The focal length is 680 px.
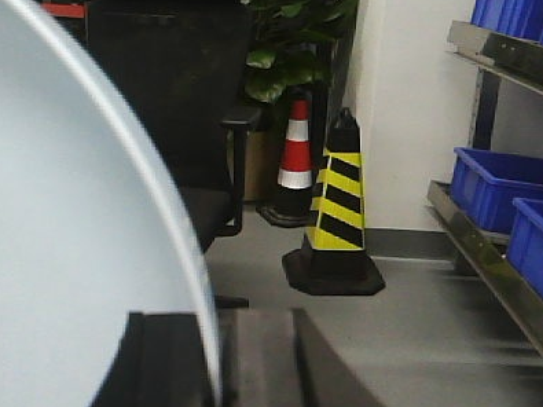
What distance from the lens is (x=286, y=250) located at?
2.737 metres

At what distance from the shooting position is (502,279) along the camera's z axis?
1862 millimetres

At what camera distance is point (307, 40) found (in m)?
2.859

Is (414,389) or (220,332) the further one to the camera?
(414,389)

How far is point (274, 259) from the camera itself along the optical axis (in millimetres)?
2661

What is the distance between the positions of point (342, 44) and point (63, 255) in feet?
10.011

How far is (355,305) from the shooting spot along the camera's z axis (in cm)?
234.8

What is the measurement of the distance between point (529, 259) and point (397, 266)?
0.897 metres

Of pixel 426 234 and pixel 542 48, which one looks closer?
pixel 542 48

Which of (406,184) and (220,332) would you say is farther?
(406,184)

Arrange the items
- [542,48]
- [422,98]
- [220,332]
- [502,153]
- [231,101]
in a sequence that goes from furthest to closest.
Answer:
[422,98] → [502,153] → [231,101] → [542,48] → [220,332]

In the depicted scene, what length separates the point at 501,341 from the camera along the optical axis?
2199mm

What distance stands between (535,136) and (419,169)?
41.0cm

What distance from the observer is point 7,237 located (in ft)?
0.468

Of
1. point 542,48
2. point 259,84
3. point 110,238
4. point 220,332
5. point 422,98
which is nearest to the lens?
point 220,332

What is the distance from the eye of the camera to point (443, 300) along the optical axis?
242.9 centimetres

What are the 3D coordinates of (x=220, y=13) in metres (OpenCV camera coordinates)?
(-0.142, -0.537, 1.928)

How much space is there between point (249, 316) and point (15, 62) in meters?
0.068

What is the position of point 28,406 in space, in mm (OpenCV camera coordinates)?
(-52, 44, 149)

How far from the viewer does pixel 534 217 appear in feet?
5.801

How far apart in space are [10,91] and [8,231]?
0.097 feet

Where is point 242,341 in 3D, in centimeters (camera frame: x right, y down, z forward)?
(-0.4, 2.0, 10.1)

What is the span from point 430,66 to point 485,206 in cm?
64.9
